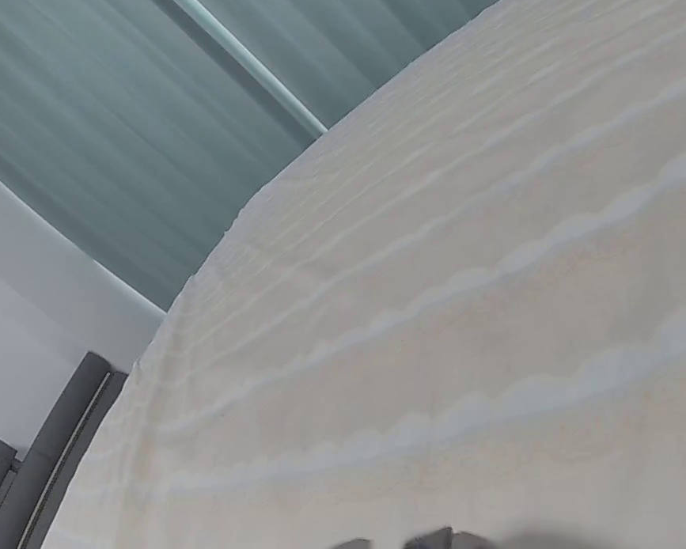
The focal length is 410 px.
distance camera the point at (161, 302)
Give it in m. Digits only.
Answer:
2.35
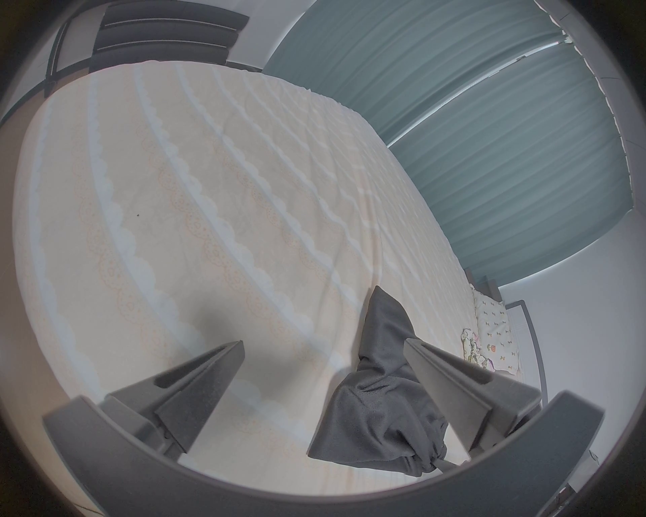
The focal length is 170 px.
distance camera the point at (420, 140)
Give it in m. Digits only.
Answer:
1.10
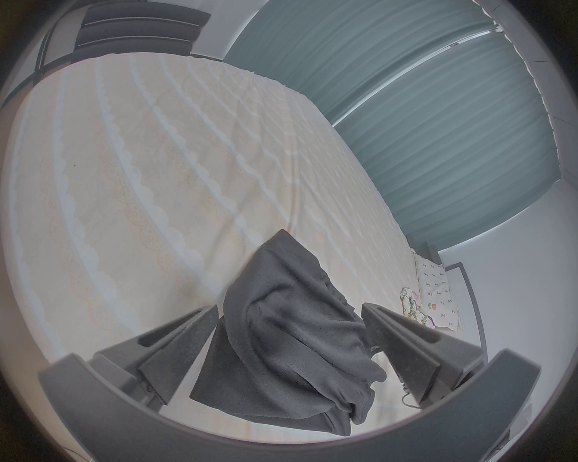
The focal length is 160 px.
distance camera the point at (402, 190)
Give it in m. Digits only.
Answer:
1.29
